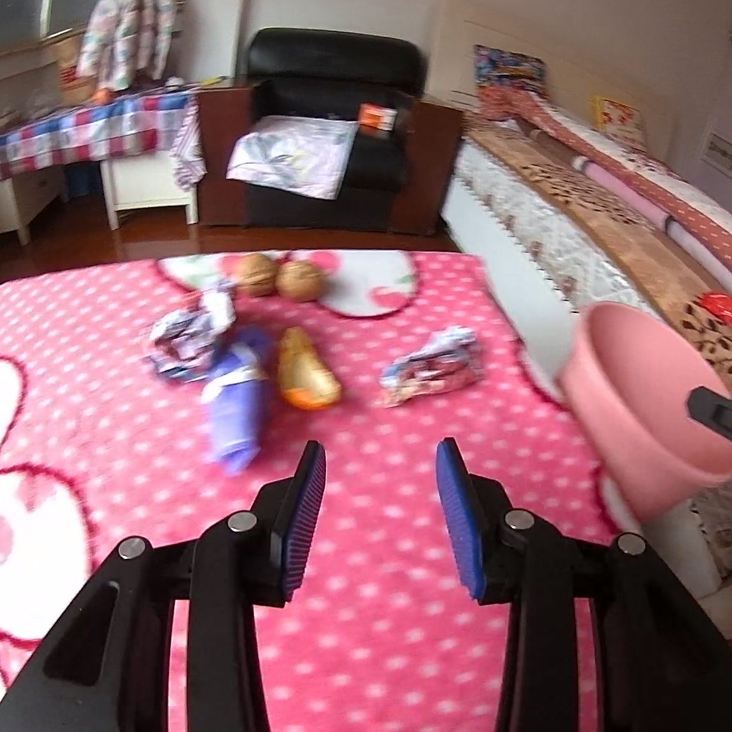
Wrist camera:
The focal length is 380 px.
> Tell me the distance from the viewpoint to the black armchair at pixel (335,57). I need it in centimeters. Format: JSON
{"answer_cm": 128.3}
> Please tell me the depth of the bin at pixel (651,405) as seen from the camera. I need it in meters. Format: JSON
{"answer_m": 0.380}
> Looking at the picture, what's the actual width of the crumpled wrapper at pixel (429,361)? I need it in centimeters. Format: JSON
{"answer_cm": 3.4}
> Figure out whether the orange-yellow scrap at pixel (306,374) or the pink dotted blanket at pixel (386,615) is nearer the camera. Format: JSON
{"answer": "pink dotted blanket"}
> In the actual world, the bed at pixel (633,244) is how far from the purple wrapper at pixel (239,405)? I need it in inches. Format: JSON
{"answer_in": 29.3}
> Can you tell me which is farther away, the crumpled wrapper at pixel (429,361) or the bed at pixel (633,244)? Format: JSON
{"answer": "bed"}
